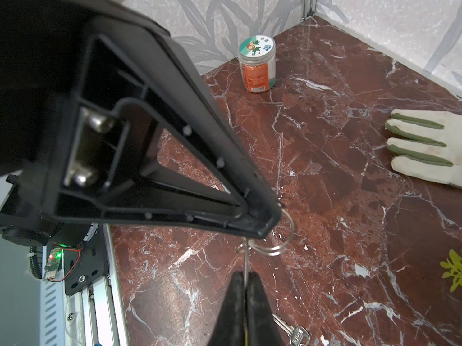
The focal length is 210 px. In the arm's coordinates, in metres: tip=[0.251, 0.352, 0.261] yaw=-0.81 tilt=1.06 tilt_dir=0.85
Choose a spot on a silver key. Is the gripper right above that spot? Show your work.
Silver key: at (296, 332)
Spot straight below the gripper: (270, 300)
Gap right in the picture ≈ 0.032 m
Gap up in the picture ≈ -0.033 m
Picture right, in the arm's axes = (cos(yaw), sin(yaw)) = (cos(-0.81), sin(-0.81)) = (0.689, -0.724)
Picture up, in the arm's axes = (-sin(yaw), cos(yaw)) = (0.724, 0.689)
Move = gap right × picture right + gap up × picture up = 0.032 × (0.689, -0.724) + (-0.033) × (0.724, 0.689) = (-0.002, -0.046) m
New position = tip + move = (0.251, 0.352) + (-0.002, -0.046) = (0.249, 0.306) m
Distance to move = √((-0.002)² + (-0.046)²) = 0.046 m
Lined up (within 0.02 m)? 0.046 ≥ 0.02, so no
